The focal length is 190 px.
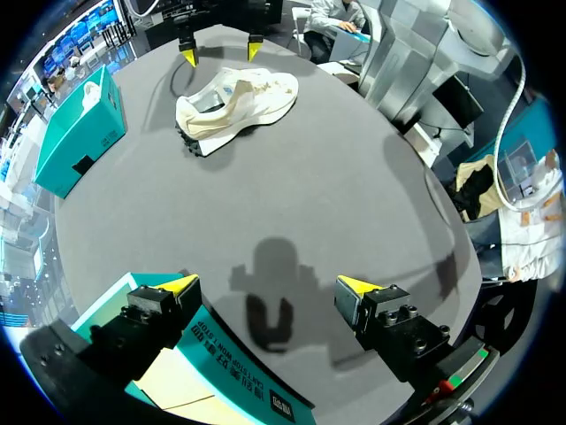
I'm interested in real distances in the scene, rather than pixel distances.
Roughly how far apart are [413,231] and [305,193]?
25.8cm

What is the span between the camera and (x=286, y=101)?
0.355 m

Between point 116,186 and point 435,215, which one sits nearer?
point 116,186

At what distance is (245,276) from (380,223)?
0.882 ft

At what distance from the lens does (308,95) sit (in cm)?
41.5

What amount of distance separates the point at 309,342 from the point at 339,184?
0.291 meters

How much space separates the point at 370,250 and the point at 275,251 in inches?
6.95

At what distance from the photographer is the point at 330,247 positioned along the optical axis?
0.305m

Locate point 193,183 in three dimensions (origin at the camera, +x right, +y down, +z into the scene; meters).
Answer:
(-0.153, -0.050, 0.320)

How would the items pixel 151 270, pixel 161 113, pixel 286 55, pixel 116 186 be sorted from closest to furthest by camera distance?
pixel 151 270 < pixel 116 186 < pixel 161 113 < pixel 286 55

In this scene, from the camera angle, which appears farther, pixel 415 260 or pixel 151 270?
pixel 415 260

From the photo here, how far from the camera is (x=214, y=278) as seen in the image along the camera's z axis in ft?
0.905

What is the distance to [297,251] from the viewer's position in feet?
0.984

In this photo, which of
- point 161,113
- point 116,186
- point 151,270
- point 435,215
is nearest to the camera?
point 151,270

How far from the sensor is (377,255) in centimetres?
30.6

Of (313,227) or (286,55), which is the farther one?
(286,55)

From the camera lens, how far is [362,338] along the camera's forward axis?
0.241 ft

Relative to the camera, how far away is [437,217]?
1.122ft

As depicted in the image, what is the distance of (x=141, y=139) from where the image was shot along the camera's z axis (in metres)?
0.343

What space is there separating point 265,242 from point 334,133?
0.920ft

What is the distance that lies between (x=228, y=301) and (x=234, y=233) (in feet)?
0.370

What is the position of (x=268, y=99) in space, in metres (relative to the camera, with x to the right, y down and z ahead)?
(-0.015, -0.221, 0.325)

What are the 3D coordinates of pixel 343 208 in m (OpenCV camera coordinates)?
(0.124, -0.004, 0.328)
